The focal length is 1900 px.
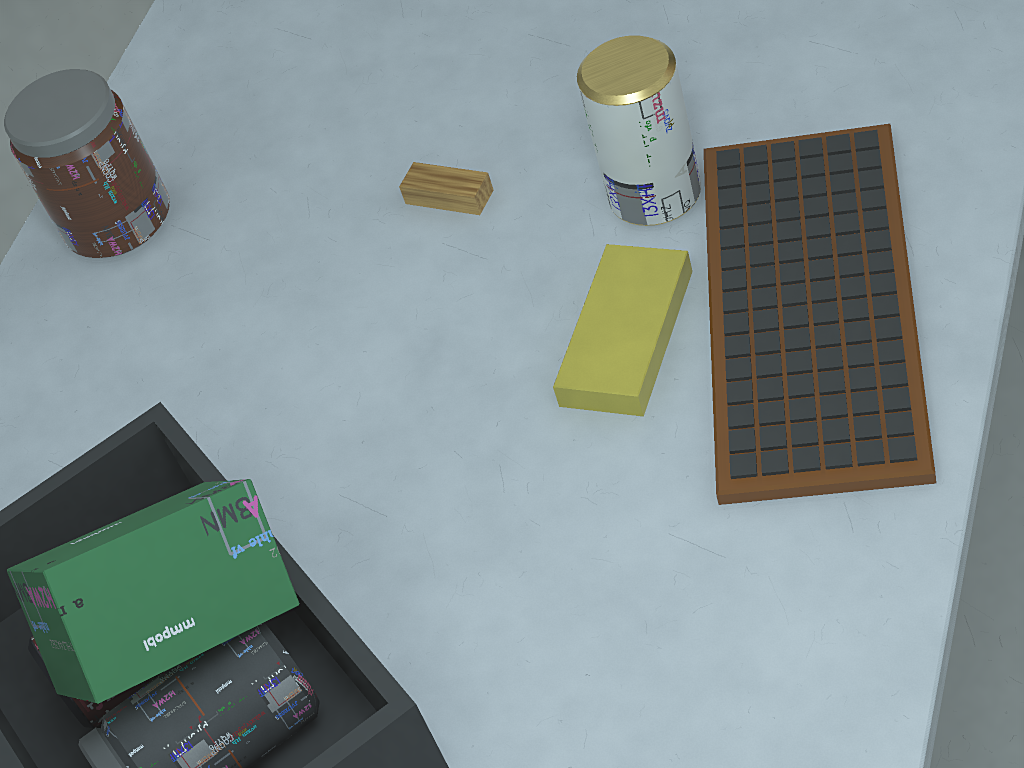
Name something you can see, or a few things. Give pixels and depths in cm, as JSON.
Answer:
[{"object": "box", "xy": [623, 330], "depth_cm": 123.5}, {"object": "keyboard", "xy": [812, 319], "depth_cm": 121.6}]

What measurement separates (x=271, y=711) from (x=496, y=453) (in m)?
0.242

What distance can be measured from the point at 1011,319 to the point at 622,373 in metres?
0.885

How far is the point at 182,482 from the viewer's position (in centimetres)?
124.9

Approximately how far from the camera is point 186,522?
1043mm

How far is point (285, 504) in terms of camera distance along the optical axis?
48.61 inches

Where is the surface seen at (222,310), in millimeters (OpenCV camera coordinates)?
(-207, -53, 1361)

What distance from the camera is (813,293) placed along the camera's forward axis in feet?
4.022

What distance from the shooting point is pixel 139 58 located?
5.152 ft

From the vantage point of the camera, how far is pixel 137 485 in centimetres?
122.6

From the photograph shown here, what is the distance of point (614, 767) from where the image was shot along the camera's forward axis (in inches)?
41.81

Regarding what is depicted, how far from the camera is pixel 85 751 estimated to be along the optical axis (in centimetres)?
106.0

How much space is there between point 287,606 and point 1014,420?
1037 mm

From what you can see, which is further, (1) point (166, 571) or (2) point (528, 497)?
(2) point (528, 497)

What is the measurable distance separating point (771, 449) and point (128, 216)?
52.5 cm

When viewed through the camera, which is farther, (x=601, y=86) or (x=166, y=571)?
(x=601, y=86)

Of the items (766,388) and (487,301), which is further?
(487,301)

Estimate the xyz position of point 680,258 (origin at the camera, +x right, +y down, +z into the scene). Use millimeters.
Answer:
(112, -83, 1264)
